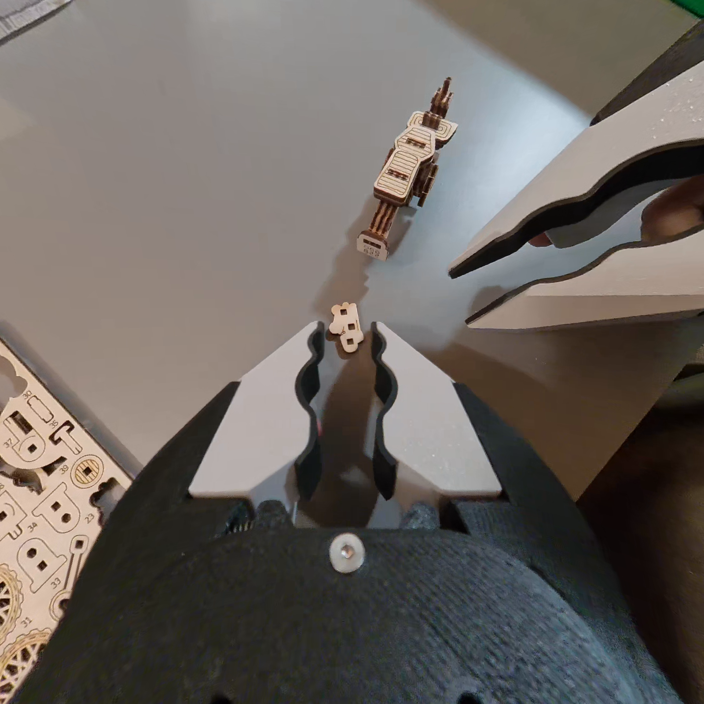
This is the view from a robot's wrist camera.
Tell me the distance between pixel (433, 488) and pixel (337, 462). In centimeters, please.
8.4cm

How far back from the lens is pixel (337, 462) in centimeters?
14.1cm

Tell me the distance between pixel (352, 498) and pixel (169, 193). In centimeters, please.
19.5cm

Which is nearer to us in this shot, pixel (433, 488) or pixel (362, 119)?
pixel (433, 488)

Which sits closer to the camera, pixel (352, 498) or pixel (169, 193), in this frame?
pixel (352, 498)

